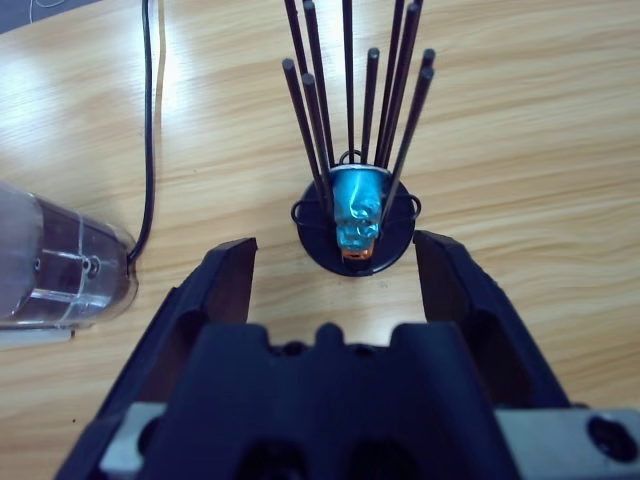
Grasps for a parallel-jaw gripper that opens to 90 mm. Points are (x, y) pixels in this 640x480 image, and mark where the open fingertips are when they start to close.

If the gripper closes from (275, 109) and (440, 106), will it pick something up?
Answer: Yes

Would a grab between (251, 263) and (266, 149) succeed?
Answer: No

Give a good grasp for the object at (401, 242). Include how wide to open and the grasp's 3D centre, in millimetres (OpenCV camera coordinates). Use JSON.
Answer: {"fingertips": [[272, 135], [442, 127]], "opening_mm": 66, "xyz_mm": [11, -48, 115]}

